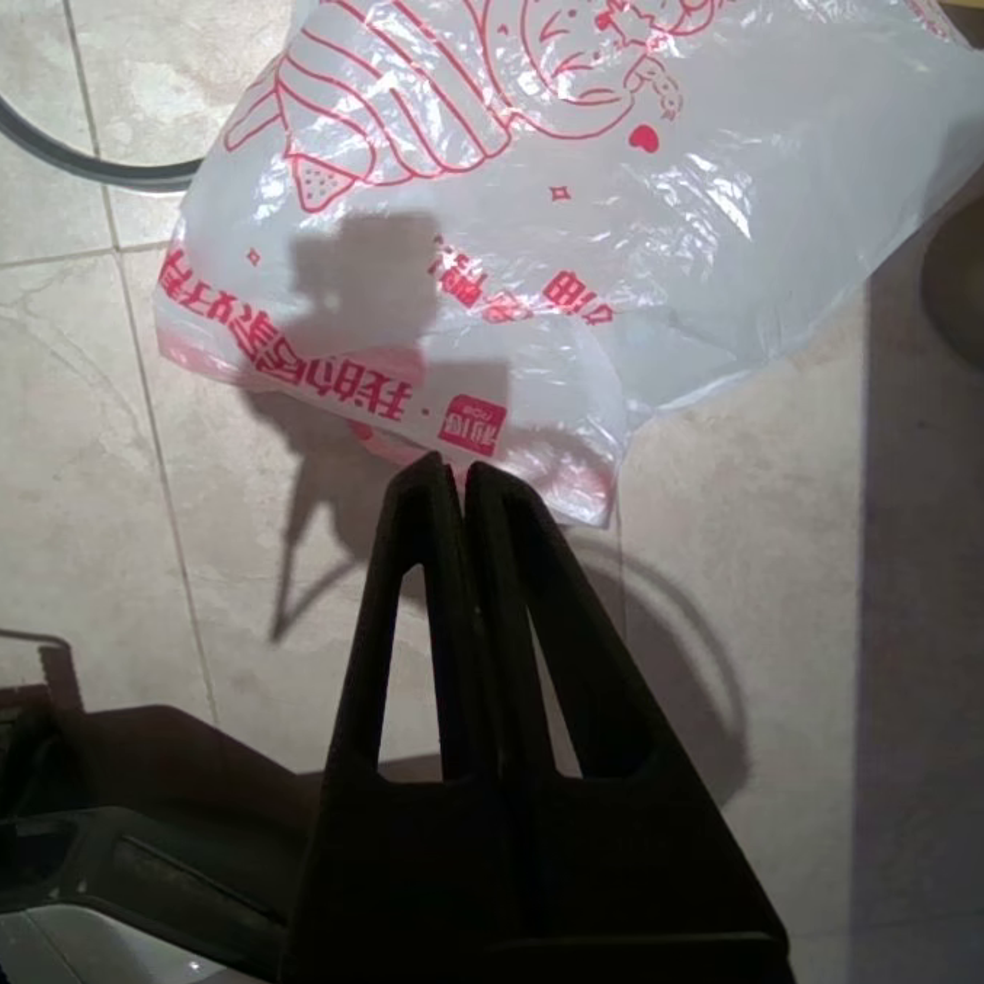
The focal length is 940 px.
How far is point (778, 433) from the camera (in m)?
0.649
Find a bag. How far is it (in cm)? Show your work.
Location: (547, 201)
Edge pixels: (268, 67), (841, 298)
Apparent size = √((841 - 268)² + (298 - 67)²) = 618 px
Actual size ≈ 33.4 cm
Distance from the camera = focal length × actual size / apparent size = 940 × 33.4 / 618 = 50.8 cm
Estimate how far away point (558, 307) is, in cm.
48.1
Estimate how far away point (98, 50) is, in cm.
54.8
